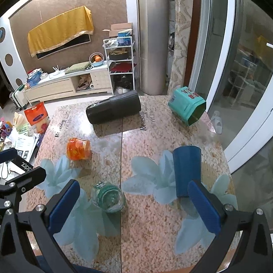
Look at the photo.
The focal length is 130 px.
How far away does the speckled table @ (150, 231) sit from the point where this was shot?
About 23.7 centimeters
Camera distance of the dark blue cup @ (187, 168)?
About 26.5 centimeters
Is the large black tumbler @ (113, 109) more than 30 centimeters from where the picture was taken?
Yes
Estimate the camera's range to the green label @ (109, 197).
About 28.1 centimeters
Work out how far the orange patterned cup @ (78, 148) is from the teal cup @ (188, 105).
About 33.5 centimeters
